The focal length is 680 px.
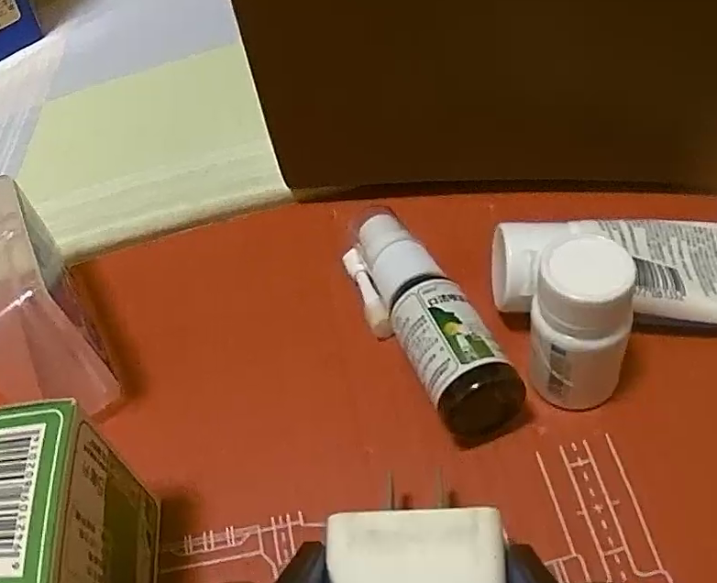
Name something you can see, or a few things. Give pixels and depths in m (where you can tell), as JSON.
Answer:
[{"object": "white tube", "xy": [703, 269], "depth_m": 0.199}, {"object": "white pill bottle", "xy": [579, 324], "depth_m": 0.161}, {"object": "dark spray bottle", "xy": [437, 324], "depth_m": 0.185}, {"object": "clear plastic case", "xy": [25, 306]}, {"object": "green carton", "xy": [16, 508], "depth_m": 0.130}, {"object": "brown box", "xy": [621, 49], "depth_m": 0.197}]

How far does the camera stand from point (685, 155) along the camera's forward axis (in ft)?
0.739

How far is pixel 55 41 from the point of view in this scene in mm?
412

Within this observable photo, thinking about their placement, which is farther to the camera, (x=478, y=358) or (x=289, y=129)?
(x=289, y=129)

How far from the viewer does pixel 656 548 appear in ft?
0.511

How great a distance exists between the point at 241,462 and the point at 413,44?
13.8 centimetres

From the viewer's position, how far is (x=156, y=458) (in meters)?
0.199

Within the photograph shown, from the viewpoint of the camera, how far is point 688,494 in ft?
0.538

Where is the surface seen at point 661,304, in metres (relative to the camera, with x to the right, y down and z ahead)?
(0.090, 0.002, 0.191)

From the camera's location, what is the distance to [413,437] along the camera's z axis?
190 millimetres

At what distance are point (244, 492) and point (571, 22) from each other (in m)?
0.171

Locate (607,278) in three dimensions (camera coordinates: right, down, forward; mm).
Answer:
(60, -4, 158)

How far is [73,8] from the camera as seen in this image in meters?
0.445

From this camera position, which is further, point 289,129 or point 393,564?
point 289,129

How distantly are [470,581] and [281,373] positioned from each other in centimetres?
10.3

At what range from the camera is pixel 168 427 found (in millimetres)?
206

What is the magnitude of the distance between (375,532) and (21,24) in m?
0.431

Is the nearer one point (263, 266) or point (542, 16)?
point (542, 16)
